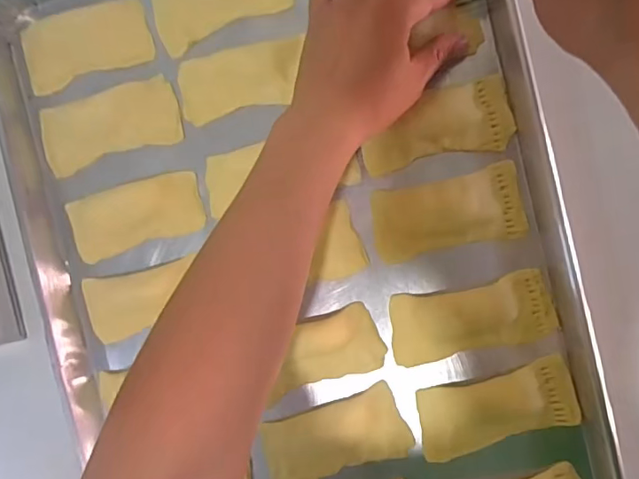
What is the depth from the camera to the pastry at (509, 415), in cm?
37.8
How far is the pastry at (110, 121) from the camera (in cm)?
40.8
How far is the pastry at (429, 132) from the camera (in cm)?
37.4
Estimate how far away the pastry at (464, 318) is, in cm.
37.6
